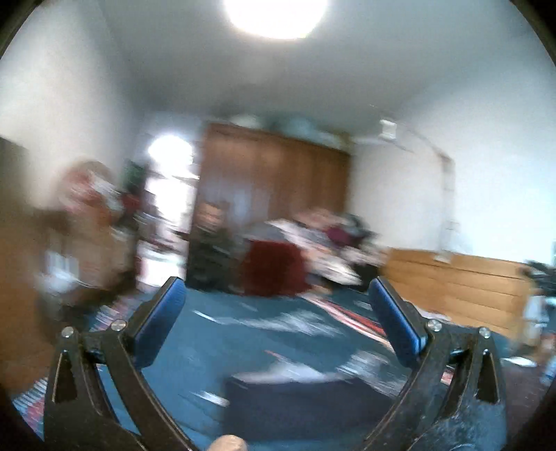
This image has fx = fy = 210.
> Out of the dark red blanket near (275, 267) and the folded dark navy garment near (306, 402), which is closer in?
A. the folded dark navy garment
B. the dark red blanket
A.
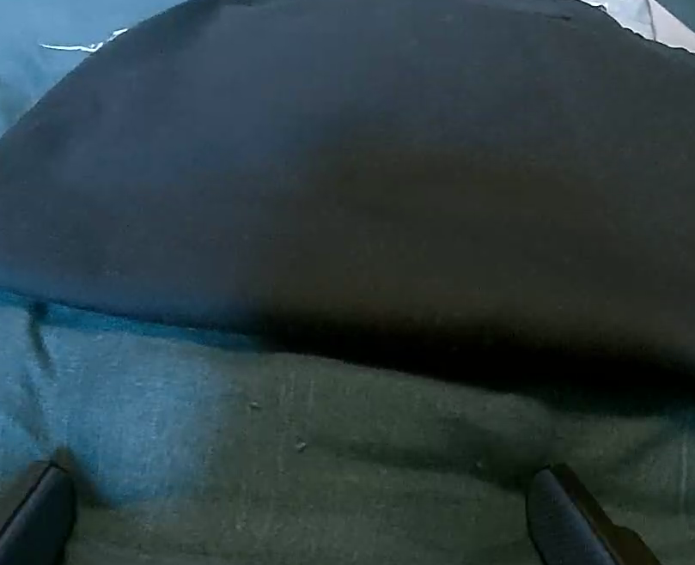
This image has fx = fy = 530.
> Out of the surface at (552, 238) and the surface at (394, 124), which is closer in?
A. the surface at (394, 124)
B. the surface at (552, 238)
B.
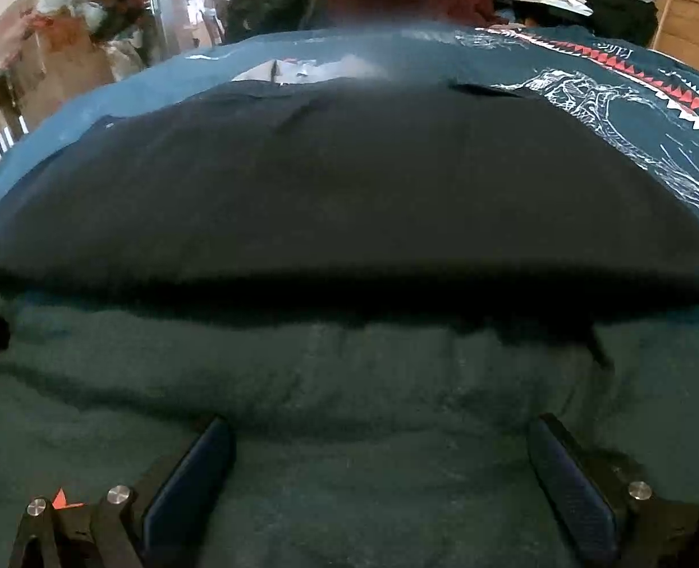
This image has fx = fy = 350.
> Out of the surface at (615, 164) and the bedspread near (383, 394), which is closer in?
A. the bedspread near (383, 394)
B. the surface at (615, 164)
A.
